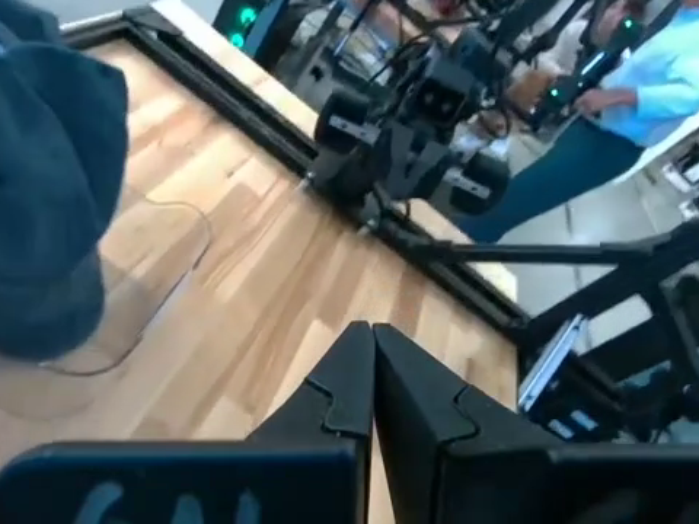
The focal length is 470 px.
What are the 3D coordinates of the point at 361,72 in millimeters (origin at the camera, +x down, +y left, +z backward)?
(-1015, -65, -2523)

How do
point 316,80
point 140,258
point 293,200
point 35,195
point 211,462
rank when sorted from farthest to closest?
point 316,80 > point 293,200 > point 140,258 > point 35,195 > point 211,462

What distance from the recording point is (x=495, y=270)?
33.39 inches

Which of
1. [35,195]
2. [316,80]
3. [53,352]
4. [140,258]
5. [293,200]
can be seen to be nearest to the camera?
[35,195]

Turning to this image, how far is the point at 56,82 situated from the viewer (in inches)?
11.49

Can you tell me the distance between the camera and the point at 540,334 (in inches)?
28.98

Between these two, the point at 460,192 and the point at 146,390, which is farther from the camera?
the point at 460,192

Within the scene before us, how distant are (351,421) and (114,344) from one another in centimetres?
38.0

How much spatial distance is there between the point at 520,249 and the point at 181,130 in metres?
0.485

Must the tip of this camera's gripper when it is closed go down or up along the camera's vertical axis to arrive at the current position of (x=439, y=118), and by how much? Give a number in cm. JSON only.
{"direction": "up", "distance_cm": 16.1}

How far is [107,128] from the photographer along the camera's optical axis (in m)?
0.314

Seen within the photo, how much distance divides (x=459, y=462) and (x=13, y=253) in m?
0.296

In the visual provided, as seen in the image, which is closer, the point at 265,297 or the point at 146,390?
the point at 146,390

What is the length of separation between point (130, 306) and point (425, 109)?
0.336 m

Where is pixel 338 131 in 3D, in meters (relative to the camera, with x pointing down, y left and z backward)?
(-0.136, 0.012, -0.493)

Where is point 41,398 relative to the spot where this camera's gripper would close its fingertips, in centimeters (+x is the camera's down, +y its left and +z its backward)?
(7.9, 23.1, -22.3)

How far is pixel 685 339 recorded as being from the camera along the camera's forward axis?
74.1 cm

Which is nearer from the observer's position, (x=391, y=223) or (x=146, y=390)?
(x=146, y=390)

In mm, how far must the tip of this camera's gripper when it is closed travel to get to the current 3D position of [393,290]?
553

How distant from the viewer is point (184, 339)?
1.400 feet

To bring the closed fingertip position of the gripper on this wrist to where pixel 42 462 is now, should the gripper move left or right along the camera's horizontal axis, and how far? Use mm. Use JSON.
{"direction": "left", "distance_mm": 29}

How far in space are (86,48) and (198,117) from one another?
150mm

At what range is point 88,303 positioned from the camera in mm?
357

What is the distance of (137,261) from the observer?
444 mm

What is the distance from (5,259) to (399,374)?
0.907 ft

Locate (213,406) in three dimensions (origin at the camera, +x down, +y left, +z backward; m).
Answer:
(0.126, 0.119, -0.405)

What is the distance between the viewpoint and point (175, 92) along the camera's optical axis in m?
0.627
